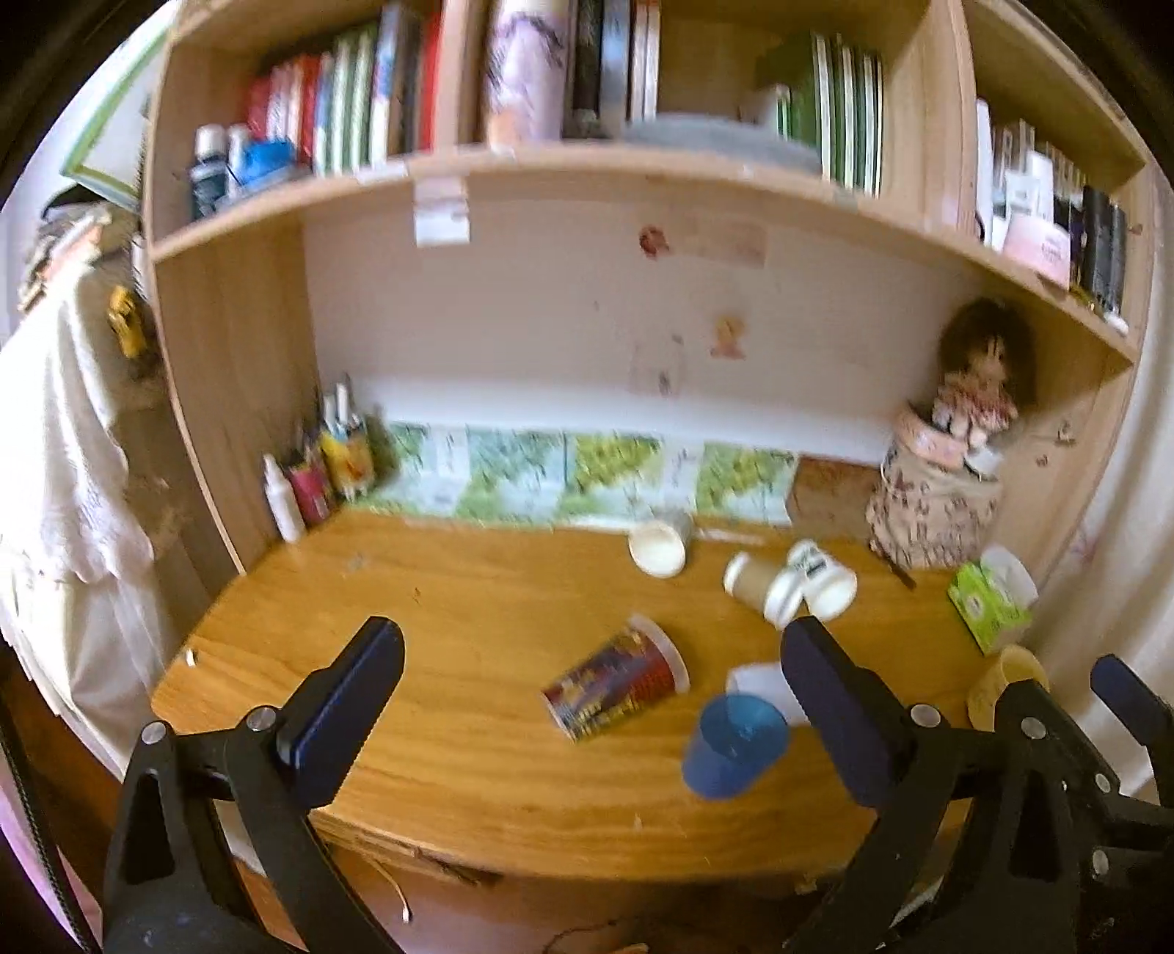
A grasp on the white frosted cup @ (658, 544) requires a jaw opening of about 0.073 m.
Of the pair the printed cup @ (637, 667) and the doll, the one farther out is the doll.
